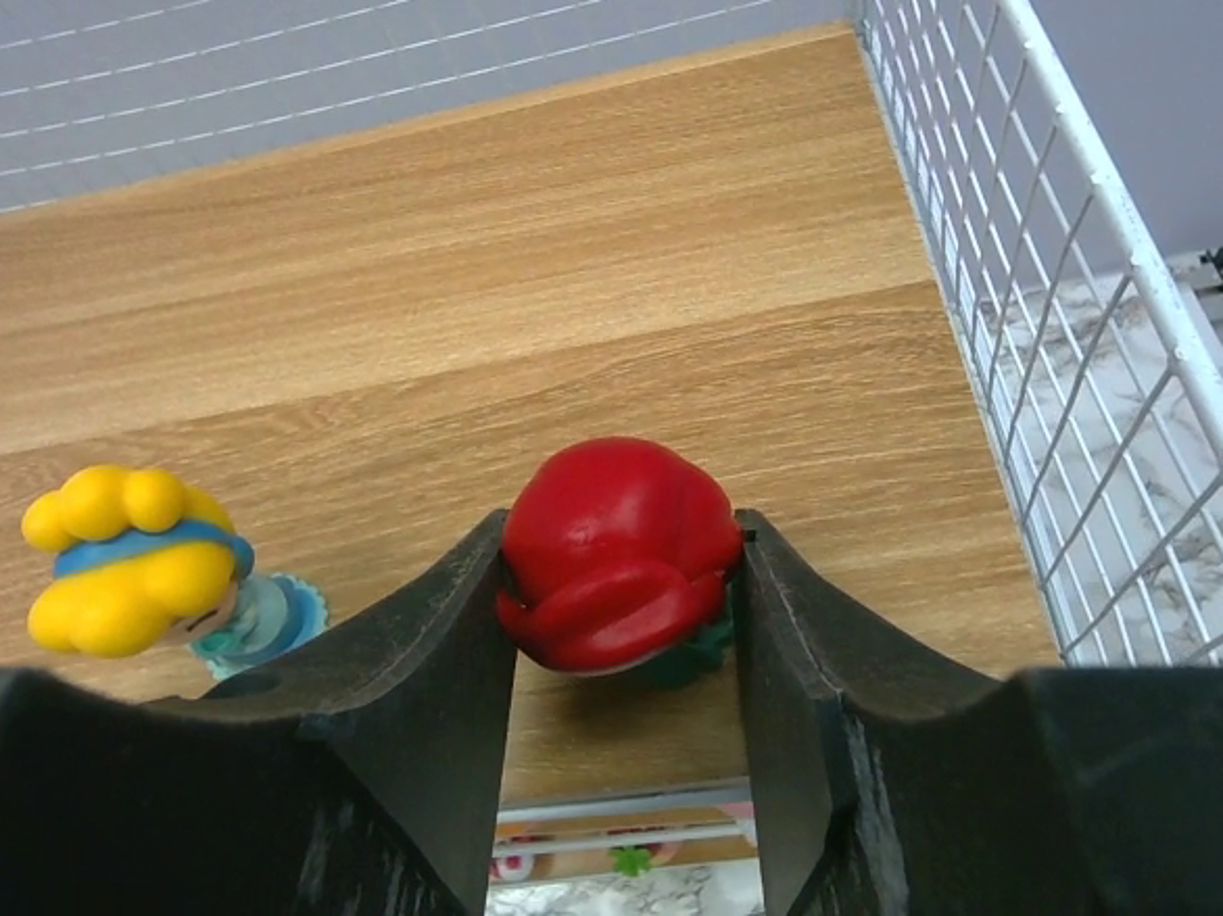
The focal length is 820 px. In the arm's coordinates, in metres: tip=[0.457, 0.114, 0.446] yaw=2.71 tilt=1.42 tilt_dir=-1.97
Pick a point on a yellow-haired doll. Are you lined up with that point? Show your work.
Yellow-haired doll: at (151, 570)
Going straight down, the gripper lands at: (627, 527)
Gap right in the picture ≈ -0.068 m
Gap up in the picture ≈ -0.015 m
Picture right, in the arm's axes = (cos(yaw), sin(yaw)) = (cos(2.71), sin(2.71)) = (-0.908, 0.418)
Picture up, in the arm's axes = (-sin(yaw), cos(yaw)) = (-0.418, -0.908)
Move = gap right · picture right + gap up · picture up = -0.068 · (-0.908, 0.418) + (-0.015) · (-0.418, -0.908) = (0.068, -0.015) m
New position = tip + move = (0.457, 0.114) + (0.068, -0.015) = (0.525, 0.099) m
Distance to move = √(0.068² + (-0.015)²) = 0.070 m
Lined up (within 0.02 m)? 0.070 ≥ 0.02, so no
